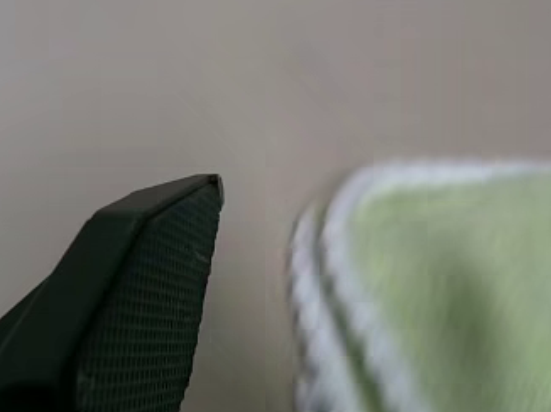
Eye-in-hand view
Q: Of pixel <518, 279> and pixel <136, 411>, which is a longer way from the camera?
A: Pixel <518, 279>.
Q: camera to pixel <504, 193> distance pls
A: 24.3cm.
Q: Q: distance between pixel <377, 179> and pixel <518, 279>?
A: 5.8cm.
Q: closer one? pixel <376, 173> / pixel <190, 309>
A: Pixel <190, 309>.
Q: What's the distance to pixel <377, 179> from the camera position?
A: 21.2cm.
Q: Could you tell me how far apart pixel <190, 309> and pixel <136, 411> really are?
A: 2.0cm.
